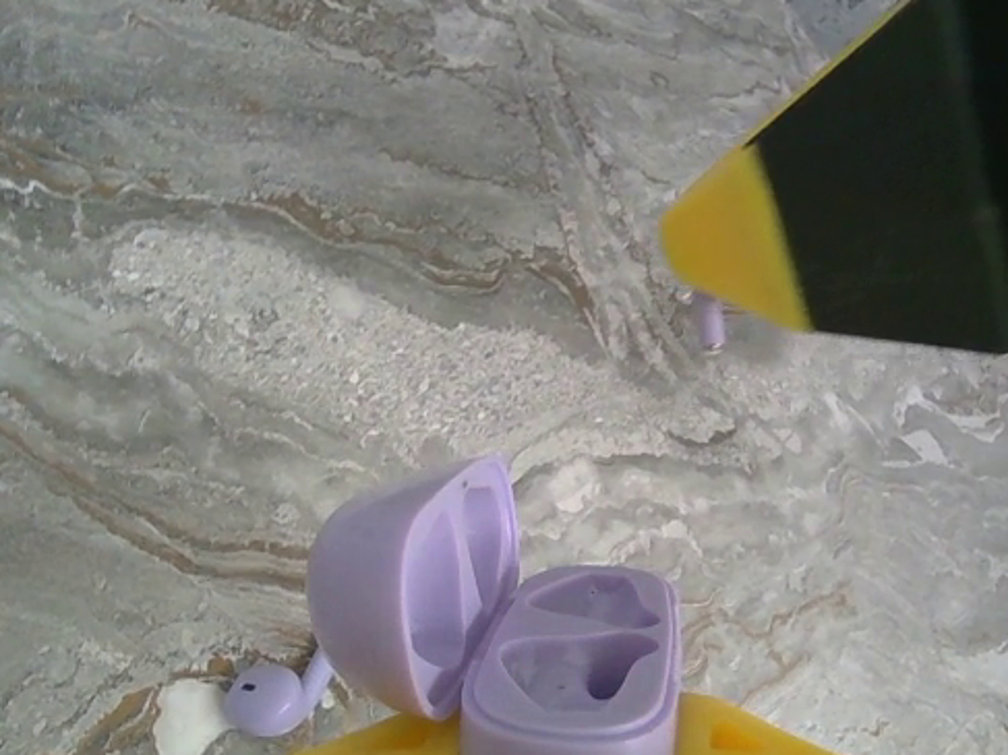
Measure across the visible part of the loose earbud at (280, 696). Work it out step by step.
Real size ≈ 2.3 cm
Edges: (225, 708), (326, 687)
Apparent size = √((326 - 225)² + (708 - 687)²) = 103 px
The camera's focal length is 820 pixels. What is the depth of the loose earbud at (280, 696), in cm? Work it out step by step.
Depth = focal length · real size / apparent size = 820 · 2.3 / 103 = 18.3 cm
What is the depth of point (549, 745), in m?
0.068
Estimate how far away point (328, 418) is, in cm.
22.8
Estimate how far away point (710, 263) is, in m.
0.160
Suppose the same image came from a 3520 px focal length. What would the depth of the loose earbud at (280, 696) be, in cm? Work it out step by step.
Depth = focal length · real size / apparent size = 3520 · 2.3 / 103 = 78.6 cm
